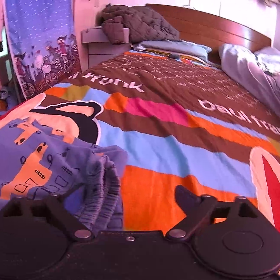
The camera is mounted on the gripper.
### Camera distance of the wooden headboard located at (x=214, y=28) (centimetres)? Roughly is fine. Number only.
127

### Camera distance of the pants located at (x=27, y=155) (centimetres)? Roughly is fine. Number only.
16

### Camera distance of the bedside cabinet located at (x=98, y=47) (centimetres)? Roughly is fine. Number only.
125

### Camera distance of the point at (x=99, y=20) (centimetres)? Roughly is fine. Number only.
129

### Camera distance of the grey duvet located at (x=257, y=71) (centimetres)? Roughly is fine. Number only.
66

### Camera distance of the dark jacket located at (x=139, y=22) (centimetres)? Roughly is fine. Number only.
108

